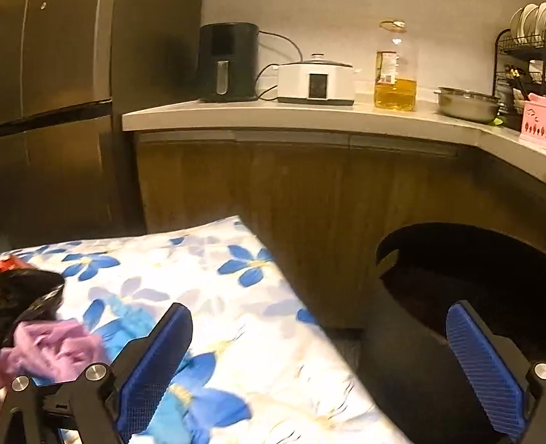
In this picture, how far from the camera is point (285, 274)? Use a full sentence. The depth at point (285, 274) is 93.2 cm.
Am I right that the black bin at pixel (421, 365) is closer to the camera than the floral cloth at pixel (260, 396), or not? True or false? True
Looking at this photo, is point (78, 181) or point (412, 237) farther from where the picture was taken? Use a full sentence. Of point (78, 181) and point (412, 237), the one with the larger depth is point (78, 181).
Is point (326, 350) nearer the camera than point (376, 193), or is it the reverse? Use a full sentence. In the depth comparison of point (326, 350) and point (376, 193), the closer one is point (326, 350).
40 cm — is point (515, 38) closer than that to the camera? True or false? False
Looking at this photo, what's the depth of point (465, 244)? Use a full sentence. The camera is separated from point (465, 244) by 31.8 cm.
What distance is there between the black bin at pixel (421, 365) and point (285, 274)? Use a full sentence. Point (285, 274) lies at a distance from the black bin at pixel (421, 365) of about 75.9 cm.
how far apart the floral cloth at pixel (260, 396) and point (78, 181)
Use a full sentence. The real-world distance between the floral cloth at pixel (260, 396) and point (78, 181) is approximately 83.0 cm.
